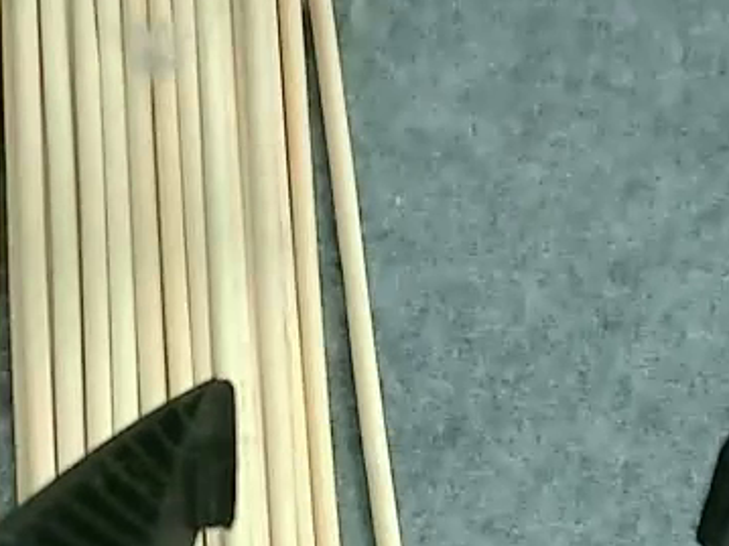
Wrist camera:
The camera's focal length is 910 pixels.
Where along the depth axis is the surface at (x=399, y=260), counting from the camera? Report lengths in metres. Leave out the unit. 0.216
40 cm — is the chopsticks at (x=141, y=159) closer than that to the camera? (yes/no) Yes.
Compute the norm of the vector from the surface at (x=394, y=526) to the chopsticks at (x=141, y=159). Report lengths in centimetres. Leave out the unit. 9.9
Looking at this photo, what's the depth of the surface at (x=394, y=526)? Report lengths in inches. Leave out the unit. 8.0
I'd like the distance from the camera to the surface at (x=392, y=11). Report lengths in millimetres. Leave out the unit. 225
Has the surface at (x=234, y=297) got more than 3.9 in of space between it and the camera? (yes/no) Yes.
